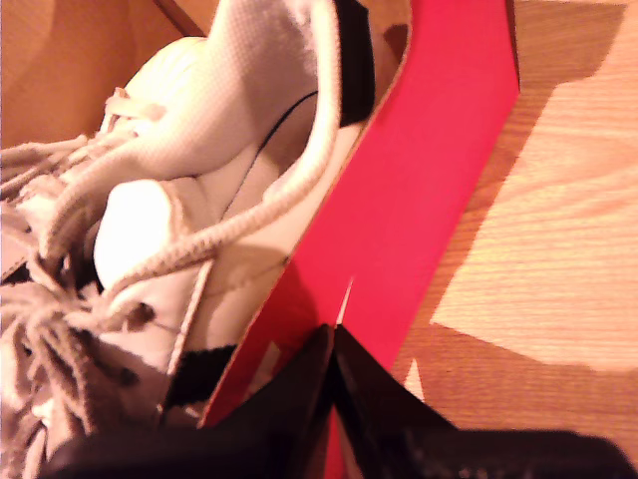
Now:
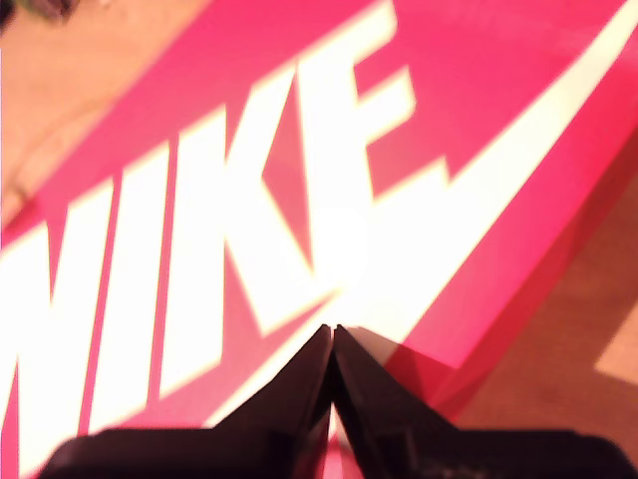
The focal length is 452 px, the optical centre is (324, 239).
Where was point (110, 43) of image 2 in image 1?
out of view
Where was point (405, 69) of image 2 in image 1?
out of view
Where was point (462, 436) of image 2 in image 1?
on the gripper
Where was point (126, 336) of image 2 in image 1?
out of view
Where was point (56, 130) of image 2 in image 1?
out of view
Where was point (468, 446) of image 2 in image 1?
on the gripper
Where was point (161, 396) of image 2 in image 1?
out of view
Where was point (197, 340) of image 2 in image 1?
out of view
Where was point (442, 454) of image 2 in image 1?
on the gripper
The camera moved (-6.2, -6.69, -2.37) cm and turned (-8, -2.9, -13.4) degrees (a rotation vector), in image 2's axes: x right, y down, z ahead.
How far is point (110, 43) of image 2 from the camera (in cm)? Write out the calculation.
Match in image 1: out of view, so can't triangulate
Estimated depth ≈ 50.0 cm
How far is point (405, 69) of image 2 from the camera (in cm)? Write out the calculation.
Match in image 1: out of view, so can't triangulate
Estimated depth ≈ 17.6 cm
